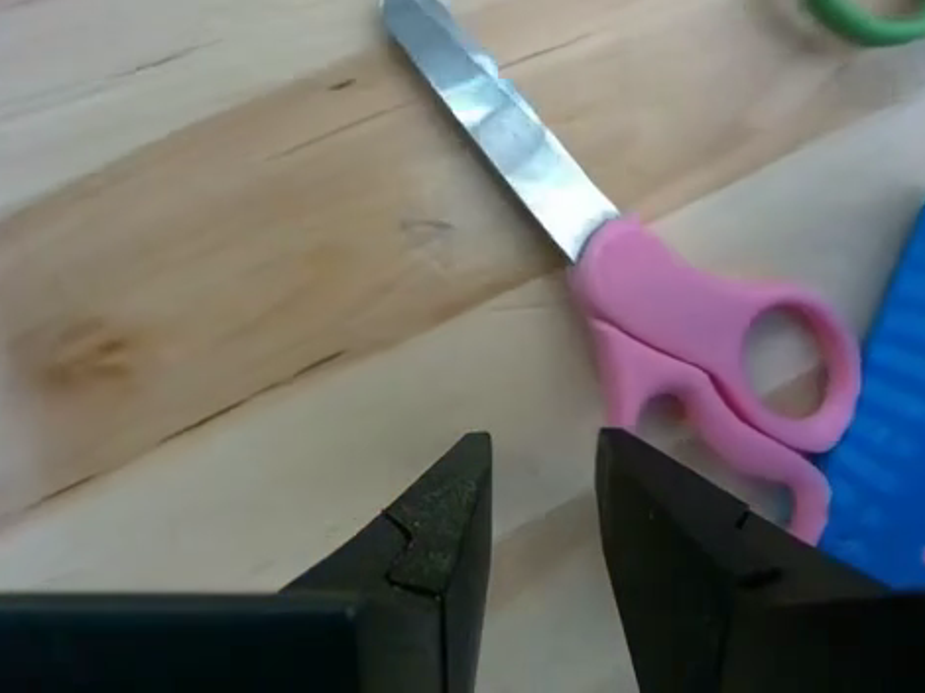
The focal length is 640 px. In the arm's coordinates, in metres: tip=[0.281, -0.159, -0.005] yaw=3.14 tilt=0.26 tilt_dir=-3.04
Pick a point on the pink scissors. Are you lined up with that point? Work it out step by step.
Pink scissors: at (672, 315)
Where the gripper would land: (526, 428)
Error right in the image ≈ 0.026 m
Error up in the image ≈ 0.021 m
Image right, in the arm's axes = (cos(yaw), sin(yaw)) = (cos(3.14), sin(3.14)) = (-1.000, 0.002)
Image up, in the arm's axes = (-sin(yaw), cos(yaw)) = (-0.002, -1.000)
Move = error right × image right + error up × image up = 0.026 × (-1.000, 0.002) + 0.021 × (-0.002, -1.000) = (-0.026, -0.021) m
Target = tip + move = (0.281, -0.159) + (-0.026, -0.021) = (0.255, -0.180) m
Length of the move = √((-0.026)² + (-0.021)²) = 0.033 m
Lined up (within 0.02 m)? 0.033 ≥ 0.02, so no
